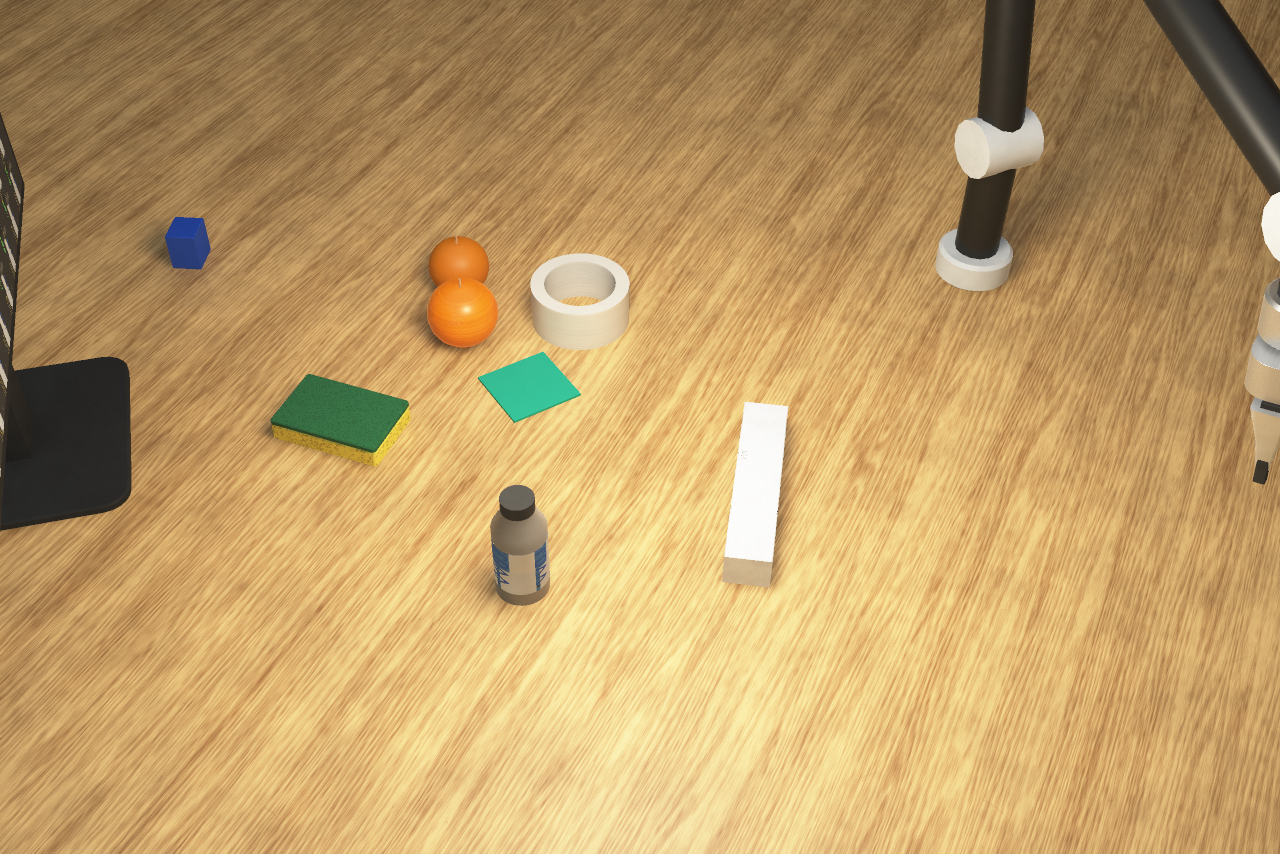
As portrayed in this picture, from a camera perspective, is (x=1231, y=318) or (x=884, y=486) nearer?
(x=884, y=486)

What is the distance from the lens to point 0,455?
4.008ft

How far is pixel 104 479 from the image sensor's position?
136.3 centimetres

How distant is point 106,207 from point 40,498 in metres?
0.484

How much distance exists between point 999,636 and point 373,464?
0.603 m

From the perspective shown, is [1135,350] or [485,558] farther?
[1135,350]

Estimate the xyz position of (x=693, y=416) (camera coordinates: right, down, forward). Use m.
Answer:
(0.054, -0.011, 1.450)

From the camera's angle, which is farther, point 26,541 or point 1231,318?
point 1231,318

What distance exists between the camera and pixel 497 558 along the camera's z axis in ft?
4.070

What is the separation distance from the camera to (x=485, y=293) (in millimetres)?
1492

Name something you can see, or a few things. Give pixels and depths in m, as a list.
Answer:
- tile (529, 386): 1.475 m

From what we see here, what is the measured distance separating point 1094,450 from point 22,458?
104.0cm

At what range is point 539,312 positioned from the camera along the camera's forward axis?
4.963 feet

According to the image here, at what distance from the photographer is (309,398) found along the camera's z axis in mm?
1425

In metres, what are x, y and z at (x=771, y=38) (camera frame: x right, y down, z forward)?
(0.183, -0.540, 2.004)

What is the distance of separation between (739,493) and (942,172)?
0.646 meters

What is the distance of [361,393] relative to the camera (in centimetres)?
143.1

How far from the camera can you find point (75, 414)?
1.427 metres
